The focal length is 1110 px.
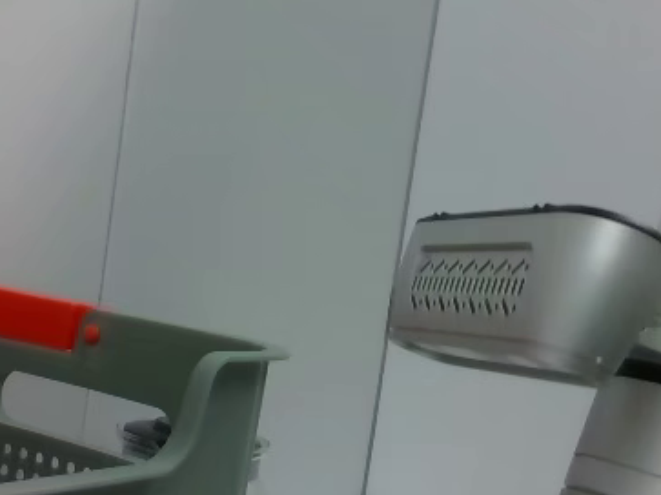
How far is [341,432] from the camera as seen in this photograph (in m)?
0.989

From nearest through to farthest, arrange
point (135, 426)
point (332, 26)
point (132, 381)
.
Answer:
point (132, 381) → point (135, 426) → point (332, 26)

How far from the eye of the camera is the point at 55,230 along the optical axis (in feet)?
2.165

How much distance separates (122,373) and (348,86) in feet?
1.652

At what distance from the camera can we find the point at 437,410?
1.016 metres

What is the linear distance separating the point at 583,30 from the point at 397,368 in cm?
33.9

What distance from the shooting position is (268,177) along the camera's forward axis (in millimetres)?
850

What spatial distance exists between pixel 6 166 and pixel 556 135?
1.751ft

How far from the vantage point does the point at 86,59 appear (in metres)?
0.670

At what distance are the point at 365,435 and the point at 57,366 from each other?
1.836 feet

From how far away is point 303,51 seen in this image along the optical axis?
873 millimetres

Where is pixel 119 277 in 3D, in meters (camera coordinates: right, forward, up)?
(-0.137, 0.714, -0.019)

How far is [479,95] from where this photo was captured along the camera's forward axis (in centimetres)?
103.1

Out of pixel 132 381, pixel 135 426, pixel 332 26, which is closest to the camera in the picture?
pixel 132 381

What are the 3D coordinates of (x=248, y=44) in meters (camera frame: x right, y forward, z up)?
(-0.060, 0.810, 0.147)

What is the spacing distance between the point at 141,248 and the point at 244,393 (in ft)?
1.123

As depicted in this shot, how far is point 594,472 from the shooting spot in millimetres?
412

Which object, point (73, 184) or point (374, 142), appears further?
point (374, 142)

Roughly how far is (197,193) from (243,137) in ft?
0.217

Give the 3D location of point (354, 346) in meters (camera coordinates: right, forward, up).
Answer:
(0.021, 0.993, -0.089)

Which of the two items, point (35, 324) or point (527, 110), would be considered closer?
point (35, 324)

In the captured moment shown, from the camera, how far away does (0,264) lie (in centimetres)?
62.5
